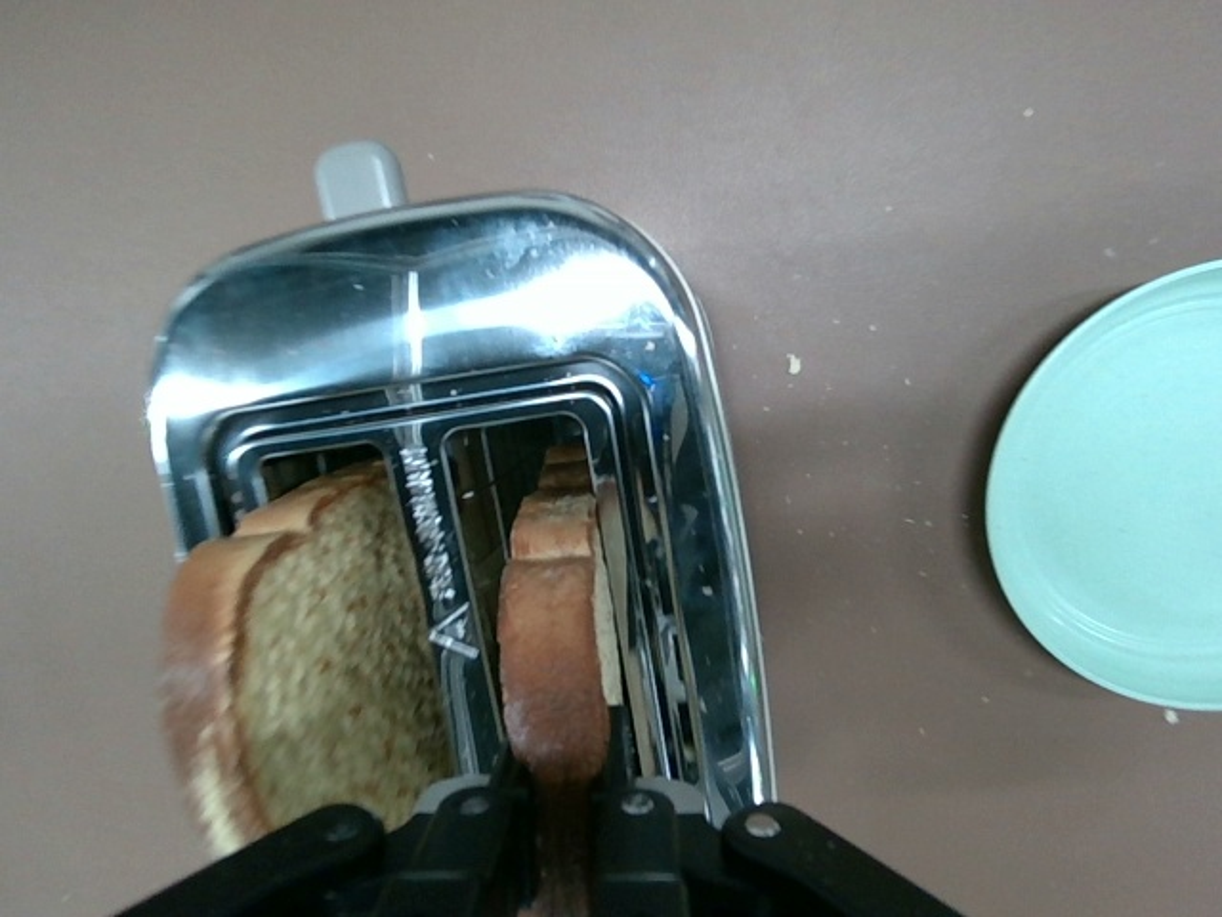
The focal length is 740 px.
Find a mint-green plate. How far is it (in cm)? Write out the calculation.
Position in the image: (1104, 476)
Opposite edges: (1103, 308), (1103, 684)
Size in pixels = 684 - 308 = 376 px
Real size: about 17.4 cm
Depth = focal length * real size / size in pixels = 740 * 17.4 / 376 = 34.2 cm
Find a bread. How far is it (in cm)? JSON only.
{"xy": [298, 679], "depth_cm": 17.5}
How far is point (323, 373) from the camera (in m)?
0.184
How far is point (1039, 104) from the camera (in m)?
0.318
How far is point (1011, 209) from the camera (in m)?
0.327
